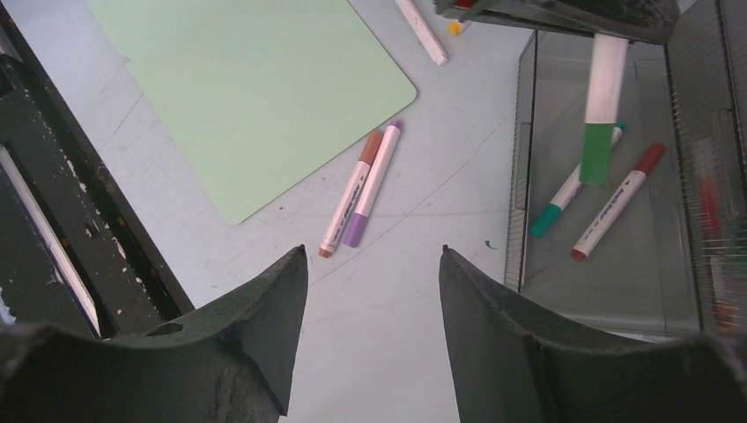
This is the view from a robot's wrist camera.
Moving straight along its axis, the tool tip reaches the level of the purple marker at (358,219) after 12.7 centimeters.
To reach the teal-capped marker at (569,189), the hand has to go right.
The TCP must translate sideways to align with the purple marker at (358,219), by 1.4 centimeters left.
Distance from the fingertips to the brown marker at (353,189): 19.8 centimeters.
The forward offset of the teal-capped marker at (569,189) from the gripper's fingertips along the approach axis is 13.6 centimeters.
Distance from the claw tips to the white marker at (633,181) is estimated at 28.0 centimeters.
